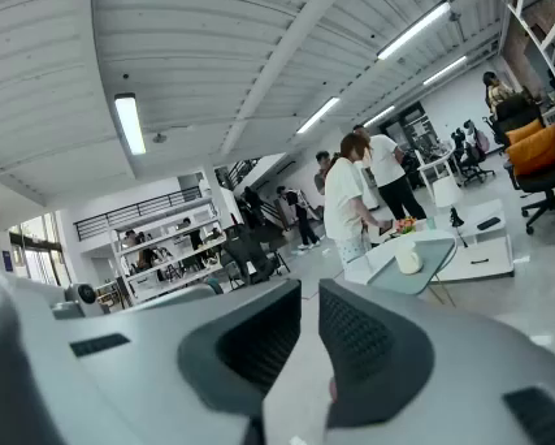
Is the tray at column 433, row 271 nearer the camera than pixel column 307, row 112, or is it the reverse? tray at column 433, row 271
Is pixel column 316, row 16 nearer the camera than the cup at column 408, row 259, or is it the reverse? cup at column 408, row 259
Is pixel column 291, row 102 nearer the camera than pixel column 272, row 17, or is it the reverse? pixel column 272, row 17
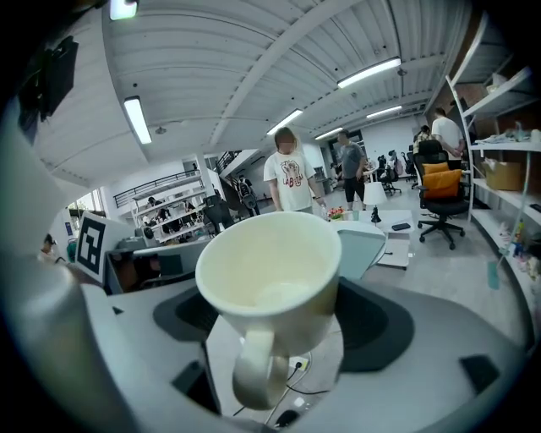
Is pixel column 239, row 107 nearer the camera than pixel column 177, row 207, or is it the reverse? pixel column 239, row 107
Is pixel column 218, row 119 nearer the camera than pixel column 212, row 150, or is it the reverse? pixel column 218, row 119
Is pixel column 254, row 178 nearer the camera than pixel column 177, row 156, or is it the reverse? pixel column 177, row 156
